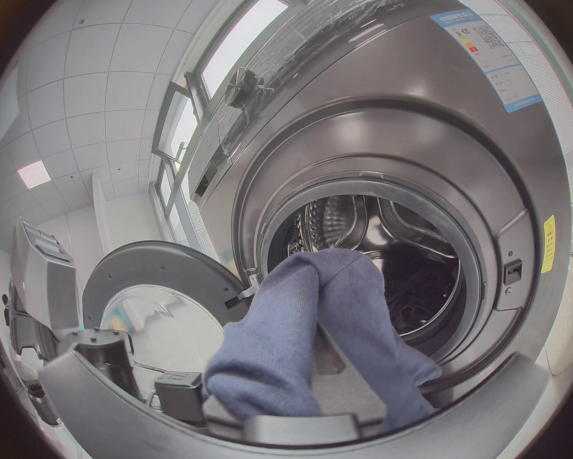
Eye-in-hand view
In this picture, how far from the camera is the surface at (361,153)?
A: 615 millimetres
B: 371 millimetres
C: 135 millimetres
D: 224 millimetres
C: 135 millimetres
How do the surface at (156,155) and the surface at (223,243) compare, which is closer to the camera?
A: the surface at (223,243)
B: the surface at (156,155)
A: the surface at (223,243)
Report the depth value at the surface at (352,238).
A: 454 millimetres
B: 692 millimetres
A: 454 millimetres
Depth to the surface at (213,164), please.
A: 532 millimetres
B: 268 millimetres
B: 268 millimetres
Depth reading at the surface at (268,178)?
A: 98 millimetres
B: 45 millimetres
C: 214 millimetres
C: 214 millimetres
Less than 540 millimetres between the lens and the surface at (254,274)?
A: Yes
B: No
A: Yes
